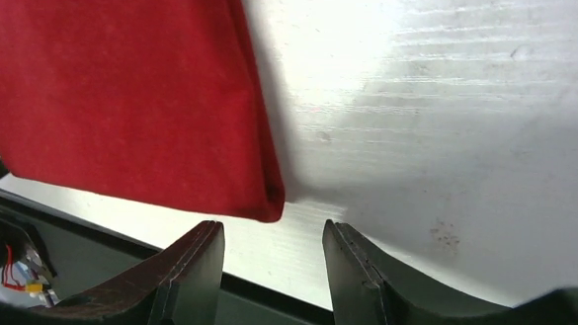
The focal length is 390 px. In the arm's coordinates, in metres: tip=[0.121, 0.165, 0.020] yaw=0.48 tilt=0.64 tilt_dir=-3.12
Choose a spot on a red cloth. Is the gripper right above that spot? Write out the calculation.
Red cloth: at (109, 70)
Where the gripper would land: (284, 206)
Error right in the image ≈ -0.085 m
Error up in the image ≈ 0.042 m
Image right, in the arm's axes = (cos(yaw), sin(yaw)) = (cos(0.48), sin(0.48)) = (0.887, 0.462)
Image up, in the arm's axes = (-sin(yaw), cos(yaw)) = (-0.462, 0.887)
Move = error right × image right + error up × image up = -0.085 × (0.887, 0.462) + 0.042 × (-0.462, 0.887) = (-0.095, -0.002) m
Target = tip + move = (0.121, 0.165) + (-0.095, -0.002) = (0.026, 0.163) m
Length of the move = √((-0.095)² + (-0.002)²) = 0.095 m
Lined up (within 0.02 m)? 0.095 ≥ 0.02, so no
